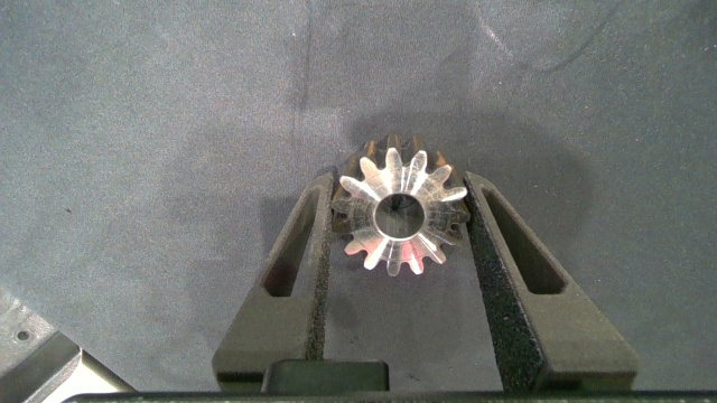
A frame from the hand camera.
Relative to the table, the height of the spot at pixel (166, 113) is 0.0 in.
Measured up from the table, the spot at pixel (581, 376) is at 2.9 in.
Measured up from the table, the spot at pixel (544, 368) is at 2.9 in.
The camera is 4.9 in above the table.
